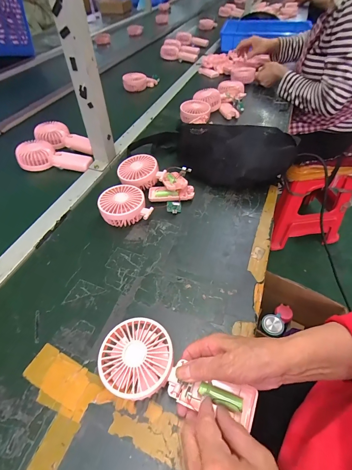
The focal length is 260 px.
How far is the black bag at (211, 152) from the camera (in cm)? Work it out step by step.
Edges: (126, 150), (296, 155)
Physical span ≈ 38.6 cm
Span in pixels = √((296 - 126)² + (155 - 150)²) = 170 px
Depth = focal length × physical span / span in pixels = 260 × 38.6 / 170 = 59.0 cm
